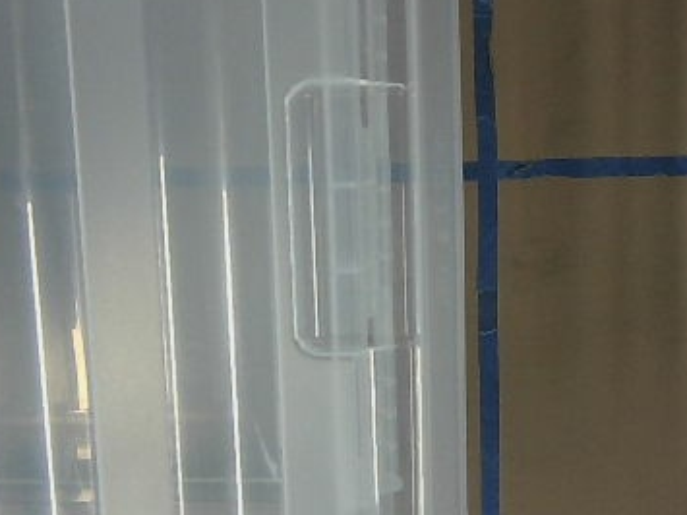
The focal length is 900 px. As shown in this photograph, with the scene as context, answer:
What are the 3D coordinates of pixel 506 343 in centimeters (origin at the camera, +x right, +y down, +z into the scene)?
(8.4, 4.5, 46.4)

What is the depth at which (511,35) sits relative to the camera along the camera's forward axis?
0.438 meters

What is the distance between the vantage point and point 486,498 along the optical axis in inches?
18.81

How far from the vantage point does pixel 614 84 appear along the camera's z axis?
1.429 feet

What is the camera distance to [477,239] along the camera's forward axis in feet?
1.496

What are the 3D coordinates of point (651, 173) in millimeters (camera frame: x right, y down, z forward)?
(155, -42, 441)

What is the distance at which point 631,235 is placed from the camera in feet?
1.466

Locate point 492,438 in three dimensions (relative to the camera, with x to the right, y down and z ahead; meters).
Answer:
(0.079, 0.096, 0.472)

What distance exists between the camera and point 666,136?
0.437 meters

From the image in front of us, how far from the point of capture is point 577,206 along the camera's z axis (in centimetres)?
44.8

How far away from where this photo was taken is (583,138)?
0.442 metres

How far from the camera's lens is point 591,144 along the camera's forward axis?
0.442 meters

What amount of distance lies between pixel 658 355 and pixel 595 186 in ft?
0.311
